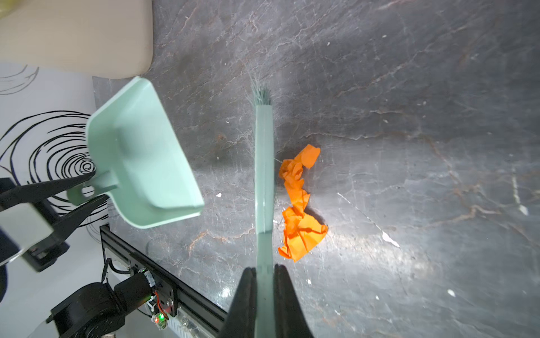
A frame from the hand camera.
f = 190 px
Is the surface at (244, 286) more distant from the camera than 5cm? Yep
How far does the camera sit from the surface at (242, 291)? In centimeters, please. Reply in plain English. The camera is 7.4cm from the surface at (242, 291).
Is the surface at (335, 51) less than 30cm out from the lens? Yep
how far away is the surface at (348, 202) from the camera in this shot
In centimeters, please. Reply in plain English. The surface at (348, 202) sits about 19.1cm away.
Give an estimate of the distance between the surface at (242, 291) and the surface at (209, 93). In centimeters, please. Reply in plain English. My estimate is 26.4cm.
Tell me how far into the scene the surface at (242, 72) sits, measured from the camera. In centimeters, please. Reply in plain English. I'd estimate 24.2cm.
Which object lies further away from the lens, the surface at (209, 93) or the surface at (373, 132)? Reply in plain English. It's the surface at (209, 93).
The surface at (242, 72) to the surface at (335, 51), how far? In centimeters, please. Reply in plain English. That's roughly 11.5cm.
